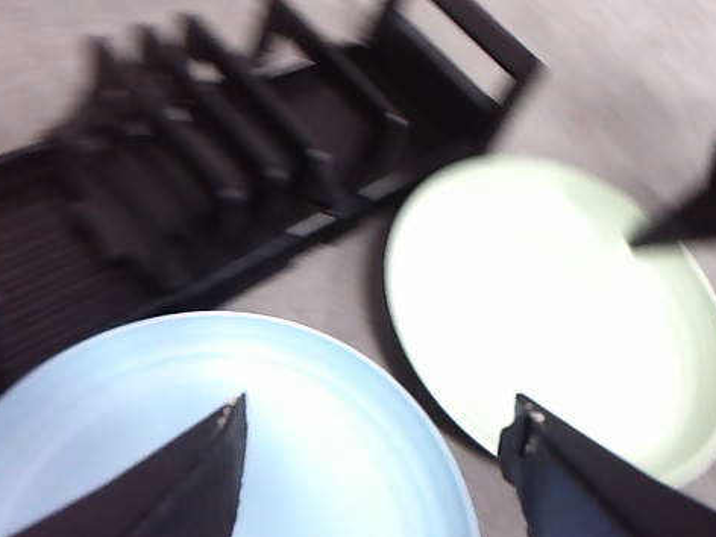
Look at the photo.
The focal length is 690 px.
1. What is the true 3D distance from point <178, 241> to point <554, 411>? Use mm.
207
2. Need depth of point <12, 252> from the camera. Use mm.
320
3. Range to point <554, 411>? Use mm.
353
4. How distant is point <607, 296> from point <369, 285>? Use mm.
148
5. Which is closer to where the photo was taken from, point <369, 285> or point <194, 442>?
point <194, 442>
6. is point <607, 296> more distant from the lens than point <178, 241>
Yep
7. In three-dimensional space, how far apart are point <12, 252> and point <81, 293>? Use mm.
36
